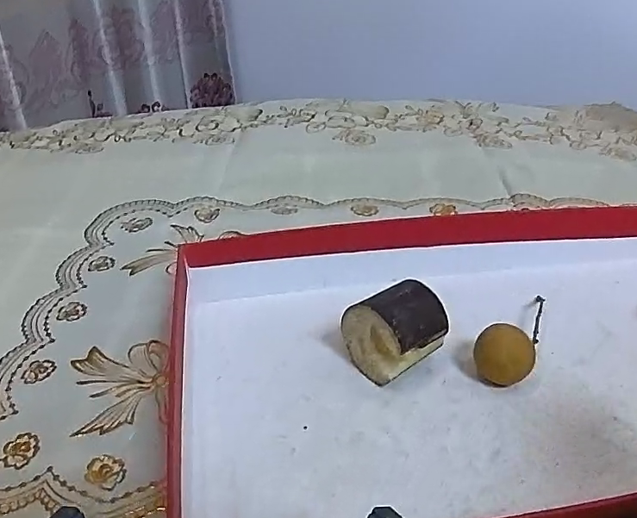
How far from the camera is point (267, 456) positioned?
243 millimetres

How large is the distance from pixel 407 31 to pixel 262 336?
106.0 centimetres

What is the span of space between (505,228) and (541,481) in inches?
6.29

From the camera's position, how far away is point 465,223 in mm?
348

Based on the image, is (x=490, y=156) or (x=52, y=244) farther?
(x=490, y=156)

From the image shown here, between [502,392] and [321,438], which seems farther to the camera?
[502,392]

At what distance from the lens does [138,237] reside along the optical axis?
16.32 inches

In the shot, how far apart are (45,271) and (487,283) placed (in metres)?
0.265

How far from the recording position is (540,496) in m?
0.223

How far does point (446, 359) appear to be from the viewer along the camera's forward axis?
291 mm

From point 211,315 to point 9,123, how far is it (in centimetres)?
78.8

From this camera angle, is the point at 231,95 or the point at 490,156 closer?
the point at 490,156

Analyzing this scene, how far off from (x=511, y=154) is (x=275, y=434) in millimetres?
362

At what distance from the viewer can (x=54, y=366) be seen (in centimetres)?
29.8

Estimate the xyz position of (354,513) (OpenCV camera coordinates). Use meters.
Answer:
(0.015, 0.090, 0.219)

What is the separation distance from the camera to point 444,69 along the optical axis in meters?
1.241

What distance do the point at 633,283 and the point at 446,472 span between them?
19.1cm

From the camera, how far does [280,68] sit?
134.7 cm

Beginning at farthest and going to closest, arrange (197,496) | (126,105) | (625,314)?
(126,105), (625,314), (197,496)

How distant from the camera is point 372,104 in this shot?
63.2 centimetres

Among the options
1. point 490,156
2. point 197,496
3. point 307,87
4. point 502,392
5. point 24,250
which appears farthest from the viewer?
point 307,87

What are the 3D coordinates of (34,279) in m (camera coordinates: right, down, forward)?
(-0.176, 0.009, 0.375)

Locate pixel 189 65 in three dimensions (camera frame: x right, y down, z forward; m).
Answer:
(-0.268, -0.428, 1.346)
